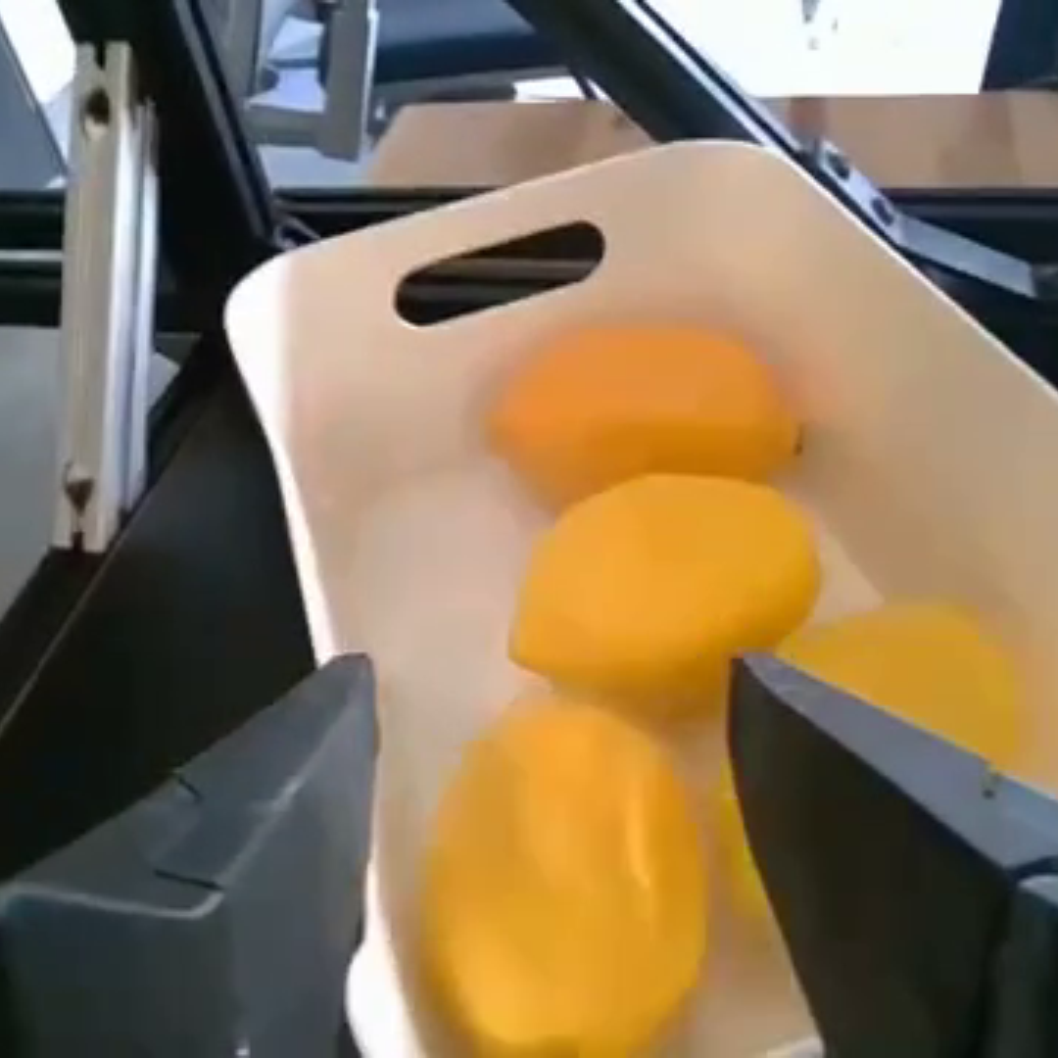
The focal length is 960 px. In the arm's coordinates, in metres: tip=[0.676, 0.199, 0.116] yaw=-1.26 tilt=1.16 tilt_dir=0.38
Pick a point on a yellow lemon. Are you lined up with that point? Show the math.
Yellow lemon: pixel (568, 847)
Where the gripper would land, going straight down: (607, 932)
Gap right in the picture ≈ -0.005 m
Gap up in the picture ≈ 0.014 m
Picture right, in the arm's axes = (cos(yaw), sin(yaw)) = (cos(-1.26), sin(-1.26)) = (0.306, -0.952)
Picture up, in the arm's axes = (-sin(yaw), cos(yaw)) = (0.952, 0.306)
Move = gap right × picture right + gap up × picture up = -0.005 × (0.306, -0.952) + 0.014 × (0.952, 0.306) = (0.012, 0.009) m
Goal = tip + move = (0.676, 0.199) + (0.012, 0.009) = (0.688, 0.208) m
Length of the move = √(0.012² + 0.009²) = 0.015 m
Lined up (within 0.02 m)? 0.015 < 0.02, so yes
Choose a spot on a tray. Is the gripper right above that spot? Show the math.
Tray: pixel (1050, 530)
Where the gripper would land, going straight down: (607, 932)
Gap right in the picture ≈ 0.087 m
Gap up in the picture ≈ 0.057 m
Picture right, in the arm's axes = (cos(yaw), sin(yaw)) = (cos(-1.26), sin(-1.26)) = (0.306, -0.952)
Picture up, in the arm's axes = (-sin(yaw), cos(yaw)) = (0.952, 0.306)
Move = gap right × picture right + gap up × picture up = 0.087 × (0.306, -0.952) + 0.057 × (0.952, 0.306) = (0.081, -0.065) m
Goal = tip + move = (0.676, 0.199) + (0.081, -0.065) = (0.757, 0.134) m
Length of the move = √(0.081² + (-0.065)²) = 0.104 m
Lined up (within 0.02 m)? 0.104 ≥ 0.02, so no
